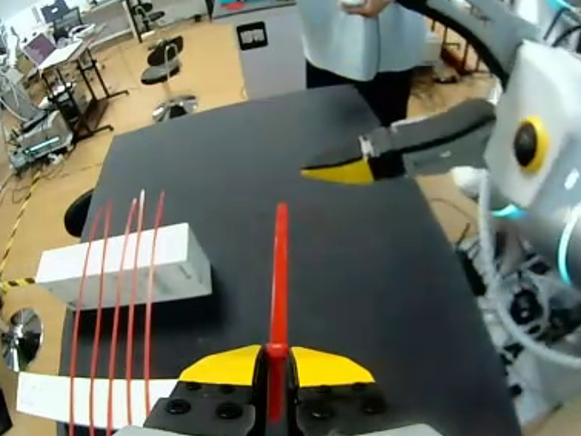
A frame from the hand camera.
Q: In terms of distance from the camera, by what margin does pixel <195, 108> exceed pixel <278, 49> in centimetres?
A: Something like 76.5 cm.
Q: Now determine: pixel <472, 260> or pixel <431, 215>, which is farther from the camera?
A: Pixel <472, 260>.
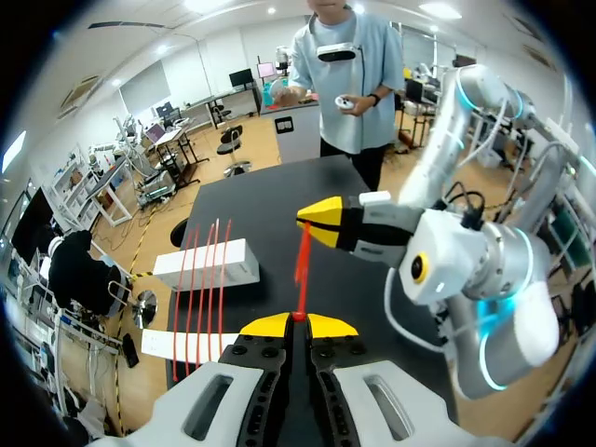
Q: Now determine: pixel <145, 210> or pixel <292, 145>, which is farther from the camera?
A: Pixel <145, 210>.
